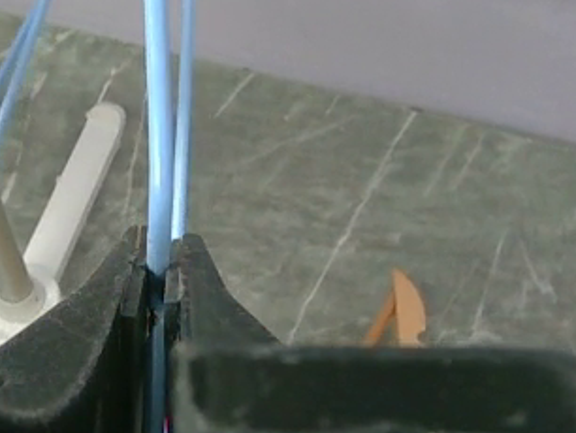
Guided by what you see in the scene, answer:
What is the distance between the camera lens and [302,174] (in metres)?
0.634

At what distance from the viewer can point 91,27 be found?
67.9cm

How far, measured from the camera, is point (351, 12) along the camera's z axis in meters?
0.613

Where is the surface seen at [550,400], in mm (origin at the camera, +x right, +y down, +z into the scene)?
(12, 8, 35)

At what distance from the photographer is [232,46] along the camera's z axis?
2.209 feet

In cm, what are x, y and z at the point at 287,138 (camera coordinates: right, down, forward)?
(-0.2, -6.9, 65.0)

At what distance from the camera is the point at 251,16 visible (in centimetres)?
63.7

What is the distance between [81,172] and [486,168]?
34.5 centimetres

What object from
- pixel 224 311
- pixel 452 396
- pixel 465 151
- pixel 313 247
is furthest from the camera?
pixel 465 151

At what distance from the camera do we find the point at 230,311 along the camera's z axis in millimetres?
101

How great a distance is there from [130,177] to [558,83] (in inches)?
14.31

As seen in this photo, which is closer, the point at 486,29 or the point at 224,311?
the point at 224,311

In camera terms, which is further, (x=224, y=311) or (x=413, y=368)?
(x=224, y=311)

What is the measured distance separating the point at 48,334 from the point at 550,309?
1.854 ft

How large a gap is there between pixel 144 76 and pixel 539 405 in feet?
2.155

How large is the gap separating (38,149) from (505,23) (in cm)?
39.4

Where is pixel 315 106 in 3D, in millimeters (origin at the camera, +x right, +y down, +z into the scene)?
(23, -100, 671)

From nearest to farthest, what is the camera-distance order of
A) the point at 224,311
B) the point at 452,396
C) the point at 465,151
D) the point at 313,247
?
1. the point at 452,396
2. the point at 224,311
3. the point at 313,247
4. the point at 465,151

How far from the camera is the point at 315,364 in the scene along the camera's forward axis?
3.6cm

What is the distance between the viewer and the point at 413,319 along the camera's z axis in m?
0.536

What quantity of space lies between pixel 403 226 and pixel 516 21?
18.4cm

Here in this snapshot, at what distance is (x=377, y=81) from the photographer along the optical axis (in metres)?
0.678
